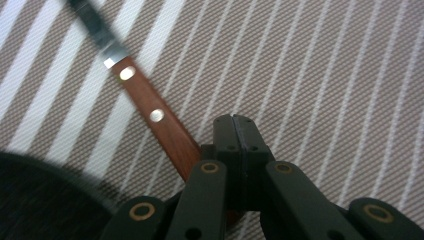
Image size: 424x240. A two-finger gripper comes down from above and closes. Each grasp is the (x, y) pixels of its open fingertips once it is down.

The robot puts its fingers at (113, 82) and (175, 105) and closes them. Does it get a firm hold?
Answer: No

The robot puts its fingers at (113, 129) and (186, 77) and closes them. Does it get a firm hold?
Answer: Yes

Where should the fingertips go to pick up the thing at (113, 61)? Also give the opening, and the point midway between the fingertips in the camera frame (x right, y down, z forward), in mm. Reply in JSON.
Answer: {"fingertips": [[115, 113], [172, 74]], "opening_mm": 37, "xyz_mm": [-37, -14, 118]}

